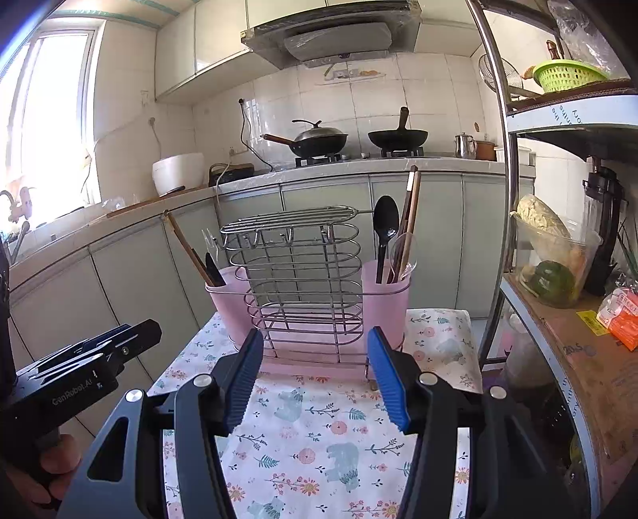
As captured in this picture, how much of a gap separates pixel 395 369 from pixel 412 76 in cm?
167.6

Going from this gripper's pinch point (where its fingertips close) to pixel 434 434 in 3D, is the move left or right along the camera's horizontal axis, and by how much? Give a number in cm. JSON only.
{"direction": "right", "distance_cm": 3.2}

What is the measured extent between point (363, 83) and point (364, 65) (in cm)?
13.9

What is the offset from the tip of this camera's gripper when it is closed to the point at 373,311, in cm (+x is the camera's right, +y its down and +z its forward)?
(6.2, 0.9, 14.4)

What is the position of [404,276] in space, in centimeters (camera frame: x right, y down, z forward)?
(9.7, 0.5, 26.4)

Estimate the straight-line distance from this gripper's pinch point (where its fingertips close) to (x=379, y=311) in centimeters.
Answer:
15.6

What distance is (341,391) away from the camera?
321 millimetres

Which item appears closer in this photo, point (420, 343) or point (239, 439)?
point (239, 439)

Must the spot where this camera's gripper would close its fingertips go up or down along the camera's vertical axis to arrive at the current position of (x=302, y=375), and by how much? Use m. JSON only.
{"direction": "down", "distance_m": 0.113}

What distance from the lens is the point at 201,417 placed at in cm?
5.9

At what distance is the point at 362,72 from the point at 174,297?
1629mm

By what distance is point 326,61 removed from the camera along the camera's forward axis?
1139 millimetres

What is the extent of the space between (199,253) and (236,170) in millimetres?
548

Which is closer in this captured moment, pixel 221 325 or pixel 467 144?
pixel 221 325

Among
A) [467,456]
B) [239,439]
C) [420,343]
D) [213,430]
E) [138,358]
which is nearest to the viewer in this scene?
[213,430]

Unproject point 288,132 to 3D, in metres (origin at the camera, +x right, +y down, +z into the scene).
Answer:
(-0.192, -0.920, 1.430)

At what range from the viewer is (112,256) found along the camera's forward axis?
1.995 feet

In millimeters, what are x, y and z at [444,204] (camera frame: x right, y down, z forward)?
(519, -276, 887)

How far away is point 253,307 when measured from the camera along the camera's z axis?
1.150ft

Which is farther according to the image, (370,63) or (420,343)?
(370,63)

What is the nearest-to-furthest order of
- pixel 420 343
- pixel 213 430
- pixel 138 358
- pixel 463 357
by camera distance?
pixel 213 430
pixel 463 357
pixel 420 343
pixel 138 358

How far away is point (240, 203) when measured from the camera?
3.674 feet

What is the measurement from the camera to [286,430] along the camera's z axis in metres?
0.267

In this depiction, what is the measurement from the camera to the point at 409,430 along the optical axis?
6.5cm

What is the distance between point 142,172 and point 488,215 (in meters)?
1.879

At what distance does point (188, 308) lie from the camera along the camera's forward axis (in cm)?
98.0

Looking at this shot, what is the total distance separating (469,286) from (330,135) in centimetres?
99.8
